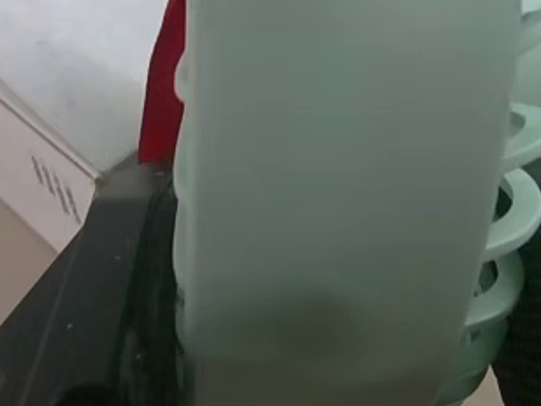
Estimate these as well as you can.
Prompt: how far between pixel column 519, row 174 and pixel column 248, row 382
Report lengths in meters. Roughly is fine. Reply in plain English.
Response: Approximately 0.04 meters.

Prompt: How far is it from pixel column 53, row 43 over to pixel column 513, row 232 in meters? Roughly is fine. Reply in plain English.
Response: My estimate is 0.19 meters.

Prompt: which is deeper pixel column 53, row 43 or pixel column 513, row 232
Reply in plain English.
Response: The more distant is pixel column 53, row 43.

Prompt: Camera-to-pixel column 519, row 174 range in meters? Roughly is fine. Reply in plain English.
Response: It's 0.07 meters away.

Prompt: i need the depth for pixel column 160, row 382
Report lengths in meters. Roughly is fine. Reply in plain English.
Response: Pixel column 160, row 382 sits about 0.07 meters away.

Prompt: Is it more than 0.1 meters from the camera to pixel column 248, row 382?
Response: nope

